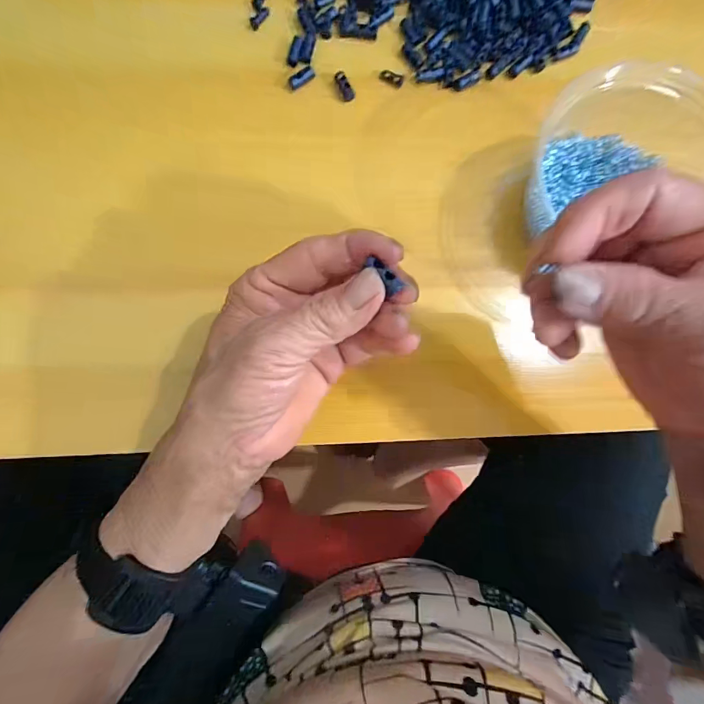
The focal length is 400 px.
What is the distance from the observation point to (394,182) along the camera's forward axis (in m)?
0.278

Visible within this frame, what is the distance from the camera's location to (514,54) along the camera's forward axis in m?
0.284

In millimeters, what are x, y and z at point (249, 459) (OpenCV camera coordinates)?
(-48, 51, 187)

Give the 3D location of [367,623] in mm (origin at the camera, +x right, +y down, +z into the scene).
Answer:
(10, 185, 271)

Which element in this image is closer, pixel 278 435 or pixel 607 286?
pixel 607 286

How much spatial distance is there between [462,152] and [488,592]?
1.101ft

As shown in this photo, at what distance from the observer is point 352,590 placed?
305 millimetres

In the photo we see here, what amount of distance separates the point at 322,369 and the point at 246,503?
45.5 cm

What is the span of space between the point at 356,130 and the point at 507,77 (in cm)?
11.9

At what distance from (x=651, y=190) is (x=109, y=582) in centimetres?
28.0

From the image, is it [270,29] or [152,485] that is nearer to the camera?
[152,485]

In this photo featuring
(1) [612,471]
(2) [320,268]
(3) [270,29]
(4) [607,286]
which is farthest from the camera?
(1) [612,471]

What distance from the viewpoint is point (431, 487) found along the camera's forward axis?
28.09 inches

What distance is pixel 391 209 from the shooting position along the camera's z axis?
0.271 m

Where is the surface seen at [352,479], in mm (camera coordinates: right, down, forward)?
(2, 235, 730)

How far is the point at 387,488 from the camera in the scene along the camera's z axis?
0.730m

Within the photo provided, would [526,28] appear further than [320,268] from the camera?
Yes

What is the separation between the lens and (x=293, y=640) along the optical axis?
0.935 feet

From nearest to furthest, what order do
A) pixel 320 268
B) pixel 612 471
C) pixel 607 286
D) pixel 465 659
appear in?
pixel 607 286
pixel 320 268
pixel 465 659
pixel 612 471

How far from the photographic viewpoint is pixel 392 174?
279mm

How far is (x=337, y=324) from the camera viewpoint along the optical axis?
16.6 cm

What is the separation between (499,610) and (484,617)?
0.057ft

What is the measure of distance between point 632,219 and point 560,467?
31.2 centimetres
